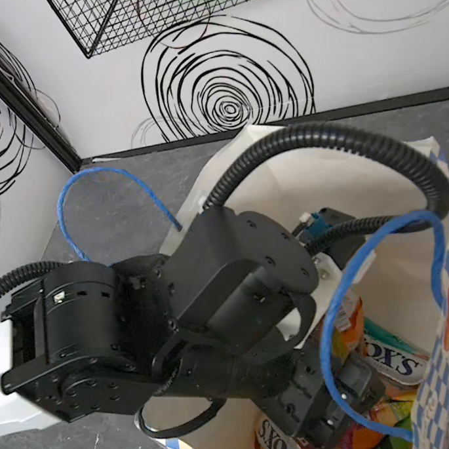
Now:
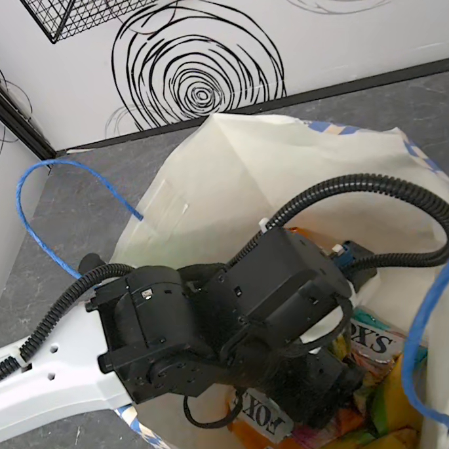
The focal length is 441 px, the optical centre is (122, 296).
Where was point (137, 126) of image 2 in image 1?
[163, 137]
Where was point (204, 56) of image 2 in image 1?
[234, 71]
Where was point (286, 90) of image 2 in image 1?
[315, 107]
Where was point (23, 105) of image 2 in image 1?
[52, 114]
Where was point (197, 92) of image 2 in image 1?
[225, 105]
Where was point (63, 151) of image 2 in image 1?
[89, 159]
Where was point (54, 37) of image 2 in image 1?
[89, 52]
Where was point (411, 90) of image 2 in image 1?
[444, 111]
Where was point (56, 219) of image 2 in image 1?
[80, 227]
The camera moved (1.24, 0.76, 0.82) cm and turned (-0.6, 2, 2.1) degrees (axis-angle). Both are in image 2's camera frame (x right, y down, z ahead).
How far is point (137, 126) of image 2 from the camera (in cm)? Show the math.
Match in image 1: (163, 137)
Lens distortion: small, but non-square pixels can throw off triangulation
Depth by eye ≈ 93.2 cm
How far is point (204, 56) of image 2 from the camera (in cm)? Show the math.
Match in image 1: (234, 71)
Lens distortion: small, but non-square pixels can throw off triangulation
Depth by eye ≈ 73.8 cm
